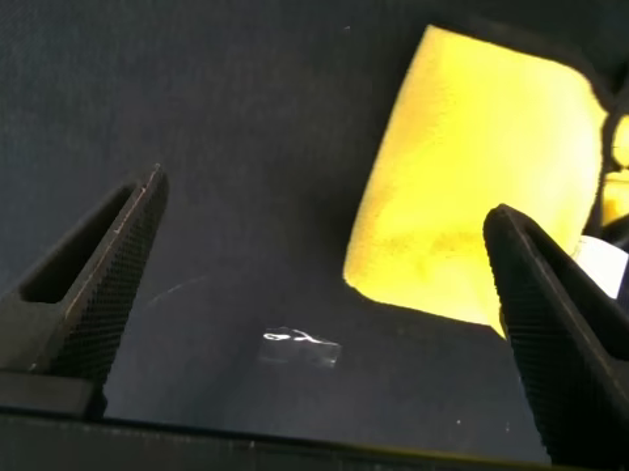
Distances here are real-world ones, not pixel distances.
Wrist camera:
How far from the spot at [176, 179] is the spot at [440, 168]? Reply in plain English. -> roughly 15.4 cm
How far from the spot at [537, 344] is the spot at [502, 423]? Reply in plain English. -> roughly 33.2 cm
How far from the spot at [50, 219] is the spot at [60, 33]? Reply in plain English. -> roughly 11.5 cm
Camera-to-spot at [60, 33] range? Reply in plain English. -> I'd estimate 21.6 cm.
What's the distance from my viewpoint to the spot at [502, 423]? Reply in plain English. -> I'd estimate 37.7 cm.
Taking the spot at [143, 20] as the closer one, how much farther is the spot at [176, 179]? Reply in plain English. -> by 4.0 cm
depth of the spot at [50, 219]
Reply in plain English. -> 26.2 cm, roughly.
